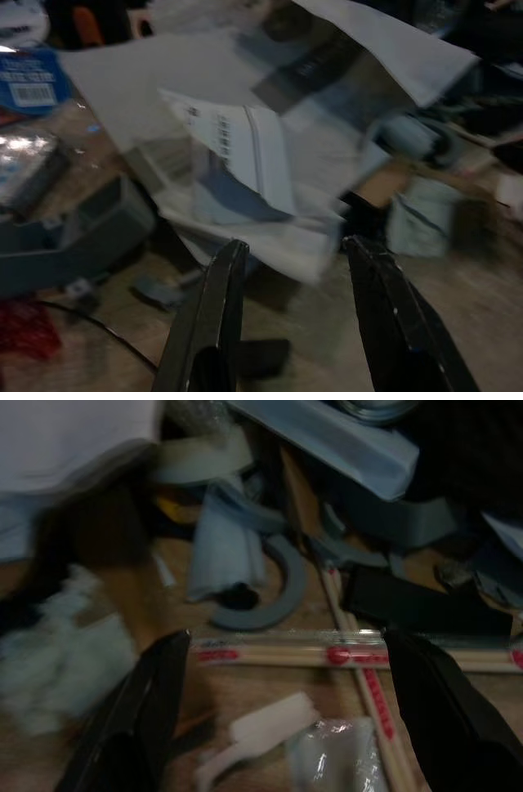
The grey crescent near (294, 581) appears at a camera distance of 16 centimeters.
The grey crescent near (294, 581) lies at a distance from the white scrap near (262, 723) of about 7 centimeters.
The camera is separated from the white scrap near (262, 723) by 13 centimeters.
